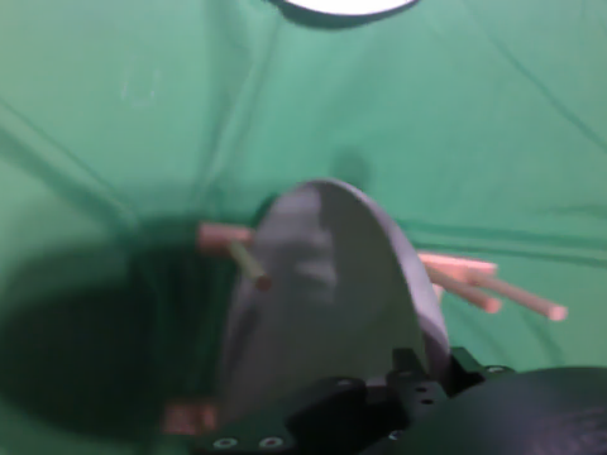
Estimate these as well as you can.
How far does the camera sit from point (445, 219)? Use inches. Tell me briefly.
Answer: Roughly 15.9 inches.
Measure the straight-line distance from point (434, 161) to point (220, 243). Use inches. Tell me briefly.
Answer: ~6.2 inches
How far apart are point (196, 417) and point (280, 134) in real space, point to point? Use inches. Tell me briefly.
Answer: 7.6 inches
